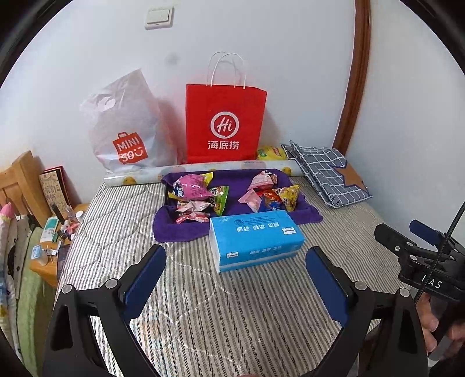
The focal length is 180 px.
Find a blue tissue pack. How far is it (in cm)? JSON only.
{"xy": [247, 240], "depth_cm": 28.0}
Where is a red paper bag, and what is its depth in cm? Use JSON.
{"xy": [223, 115], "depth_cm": 47.8}
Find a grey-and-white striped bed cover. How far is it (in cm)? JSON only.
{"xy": [262, 320], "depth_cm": 22.2}
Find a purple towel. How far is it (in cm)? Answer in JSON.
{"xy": [167, 230], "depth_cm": 31.6}
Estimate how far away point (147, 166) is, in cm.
47.0
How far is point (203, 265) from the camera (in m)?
0.296
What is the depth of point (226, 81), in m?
0.500
